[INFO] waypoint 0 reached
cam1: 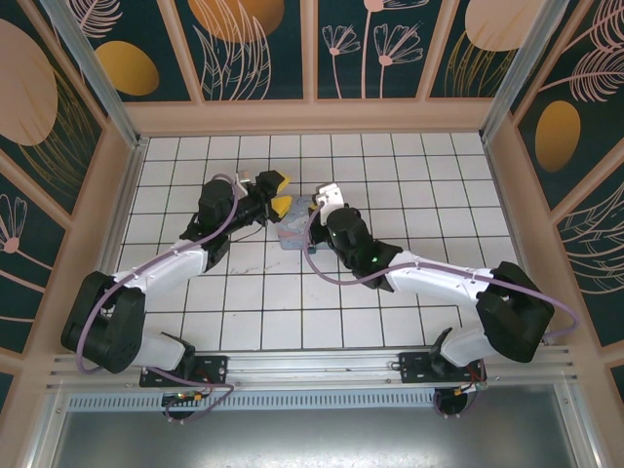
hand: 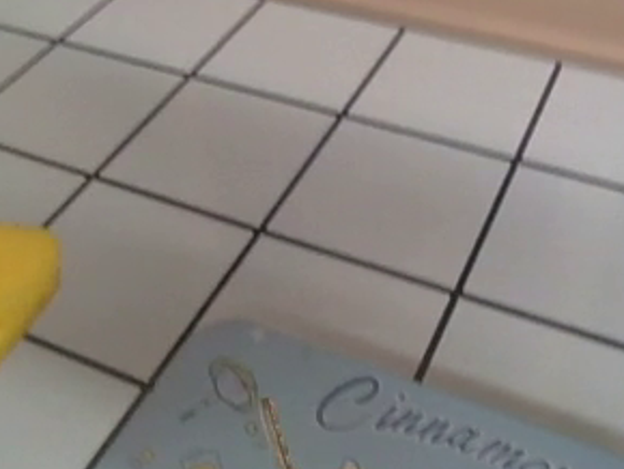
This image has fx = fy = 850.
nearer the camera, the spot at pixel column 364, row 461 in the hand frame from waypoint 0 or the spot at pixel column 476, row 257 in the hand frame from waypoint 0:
the spot at pixel column 364, row 461 in the hand frame from waypoint 0
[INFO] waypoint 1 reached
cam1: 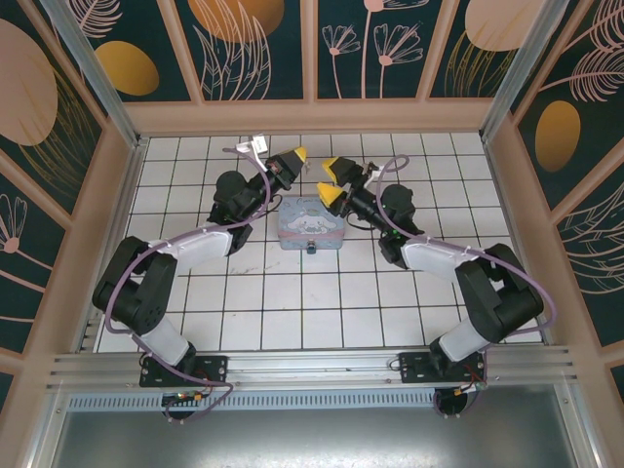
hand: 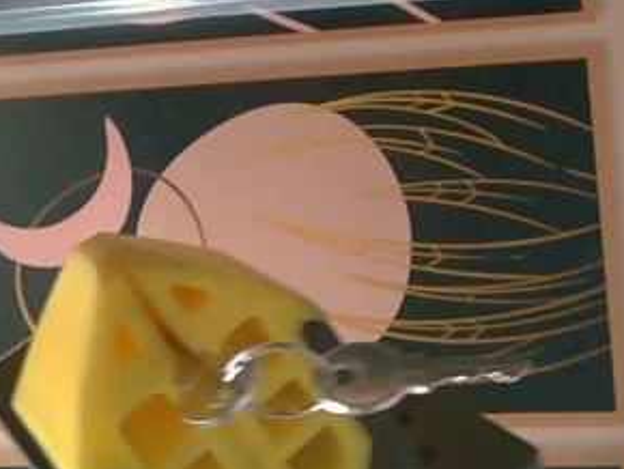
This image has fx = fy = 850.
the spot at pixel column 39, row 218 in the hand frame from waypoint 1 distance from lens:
797 mm
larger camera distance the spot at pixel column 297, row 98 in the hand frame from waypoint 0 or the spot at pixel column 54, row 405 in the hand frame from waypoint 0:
the spot at pixel column 297, row 98 in the hand frame from waypoint 0
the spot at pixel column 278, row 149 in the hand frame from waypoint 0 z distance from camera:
458 mm
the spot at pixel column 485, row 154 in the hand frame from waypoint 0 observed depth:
451 mm
